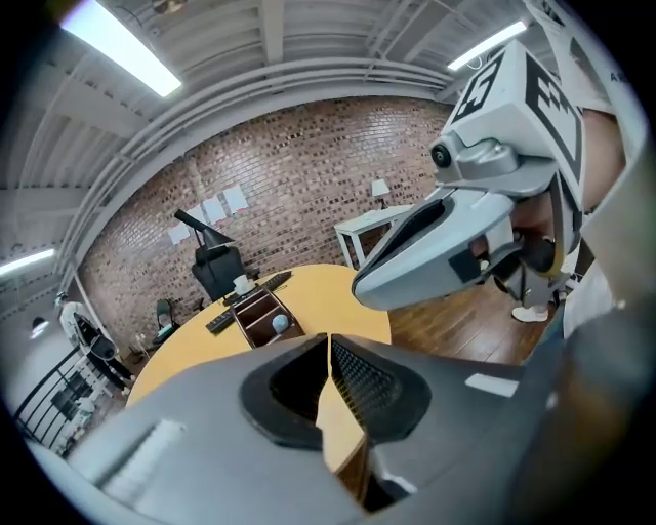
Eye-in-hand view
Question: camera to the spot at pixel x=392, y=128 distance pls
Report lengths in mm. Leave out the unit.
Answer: 1713

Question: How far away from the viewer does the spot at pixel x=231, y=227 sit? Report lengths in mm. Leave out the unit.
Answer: 1640

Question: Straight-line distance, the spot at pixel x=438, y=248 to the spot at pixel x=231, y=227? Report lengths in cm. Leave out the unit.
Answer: 201.3

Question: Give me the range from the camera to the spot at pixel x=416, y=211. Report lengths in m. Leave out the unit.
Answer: 0.107

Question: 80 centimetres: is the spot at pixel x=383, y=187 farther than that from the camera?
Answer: Yep.

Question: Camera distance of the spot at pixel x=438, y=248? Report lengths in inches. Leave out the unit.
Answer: 2.4

